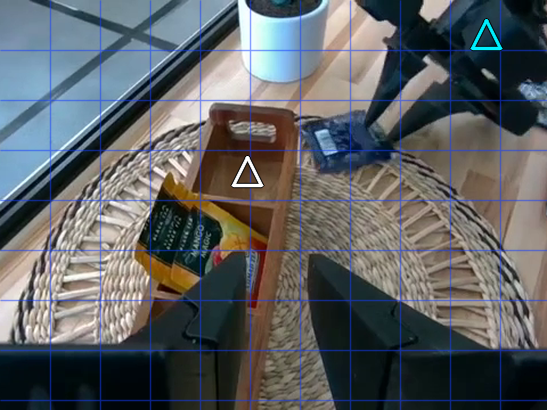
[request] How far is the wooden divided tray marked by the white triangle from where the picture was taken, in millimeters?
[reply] approximately 326 mm
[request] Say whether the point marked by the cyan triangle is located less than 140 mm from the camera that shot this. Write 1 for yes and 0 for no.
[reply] 0
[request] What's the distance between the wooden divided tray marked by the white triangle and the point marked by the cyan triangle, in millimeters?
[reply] approximately 200 mm
